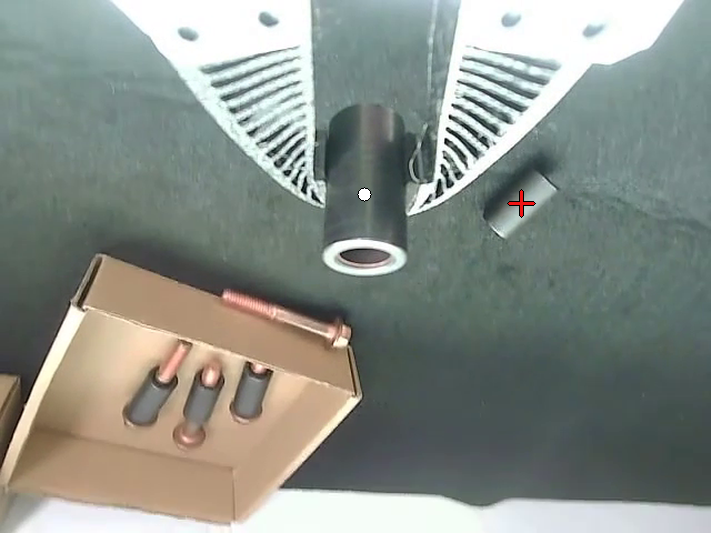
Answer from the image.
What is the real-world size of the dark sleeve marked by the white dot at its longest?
Based on the photo, the length of the dark sleeve marked by the white dot is estimated at 4.1 cm.
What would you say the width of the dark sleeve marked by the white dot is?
Measured across, the dark sleeve marked by the white dot comes to 1.8 cm.
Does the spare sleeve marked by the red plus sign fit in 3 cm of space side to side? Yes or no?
Yes.
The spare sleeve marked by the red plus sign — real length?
In the real world, the longest dimension of the spare sleeve marked by the red plus sign is about 3.7 cm.
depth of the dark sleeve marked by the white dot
The dark sleeve marked by the white dot has a depth from the camera of 11.1 cm.
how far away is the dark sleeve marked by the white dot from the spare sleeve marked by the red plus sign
The 3D distance between the spare sleeve marked by the red plus sign and the dark sleeve marked by the white dot comes to 18.1 cm.
